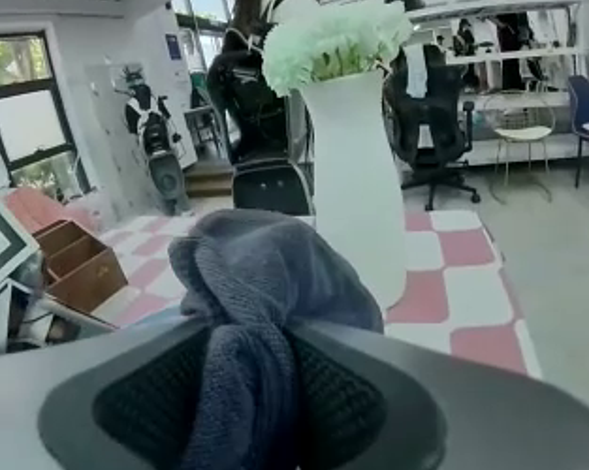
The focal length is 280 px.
**Work out how far pixel <170, 220> is from pixel <271, 269>. Report lengths in centimeters. No need to be exact. Write numbers in words.**
Sixty centimetres

**Need the closer of pixel <271, 269> and pixel <19, 57> to the camera.**
Pixel <271, 269>

**I'm checking: pixel <170, 220> further than 100 centimetres from the camera?**
Nope

**Which of these two is further from the camera: pixel <29, 207>, pixel <110, 91>?**
Pixel <110, 91>

**How far does the camera sit from pixel <409, 369> (centimeters)? No need to be exact. Write numbers in words.**
Eight centimetres

